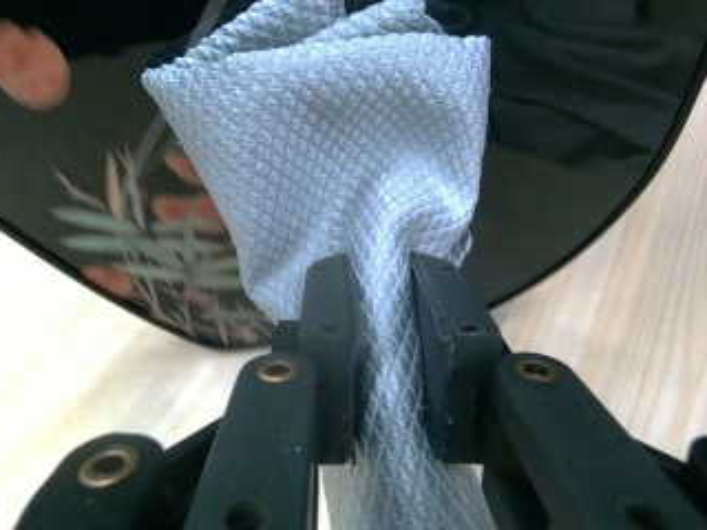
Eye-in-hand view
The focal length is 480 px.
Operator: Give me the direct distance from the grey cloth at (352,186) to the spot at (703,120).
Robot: 25.4 centimeters
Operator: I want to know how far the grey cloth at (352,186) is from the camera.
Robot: 9.4 centimeters
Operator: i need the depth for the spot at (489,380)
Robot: 7.2 centimeters
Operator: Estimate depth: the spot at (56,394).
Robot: 17.0 centimeters
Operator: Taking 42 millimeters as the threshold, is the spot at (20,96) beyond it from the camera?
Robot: yep
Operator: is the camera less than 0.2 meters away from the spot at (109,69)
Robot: yep
